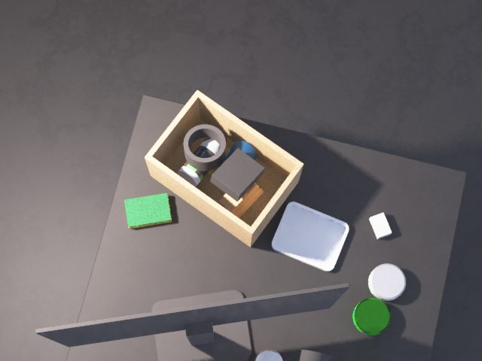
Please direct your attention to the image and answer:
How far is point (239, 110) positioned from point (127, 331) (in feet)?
4.750

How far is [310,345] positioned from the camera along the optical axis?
2188 millimetres

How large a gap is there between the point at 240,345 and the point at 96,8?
1.593 metres

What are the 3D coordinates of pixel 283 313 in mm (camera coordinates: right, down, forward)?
(93, 291, 2042)

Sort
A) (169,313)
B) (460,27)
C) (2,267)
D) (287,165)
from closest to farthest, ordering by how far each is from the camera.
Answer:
(169,313)
(287,165)
(2,267)
(460,27)

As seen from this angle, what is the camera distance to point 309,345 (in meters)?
2.188

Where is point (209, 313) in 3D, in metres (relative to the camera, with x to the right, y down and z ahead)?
(-0.061, 0.259, 1.819)

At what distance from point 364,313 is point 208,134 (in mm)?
552

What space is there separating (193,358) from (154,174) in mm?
443

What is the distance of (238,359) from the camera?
7.116 ft

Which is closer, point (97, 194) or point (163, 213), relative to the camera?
point (163, 213)

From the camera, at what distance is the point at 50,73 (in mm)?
3252

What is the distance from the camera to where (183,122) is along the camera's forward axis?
2186 mm

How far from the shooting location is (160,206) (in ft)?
7.350

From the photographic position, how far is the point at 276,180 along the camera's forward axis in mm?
2281

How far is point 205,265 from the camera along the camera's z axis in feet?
7.322

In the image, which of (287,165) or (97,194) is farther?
(97,194)
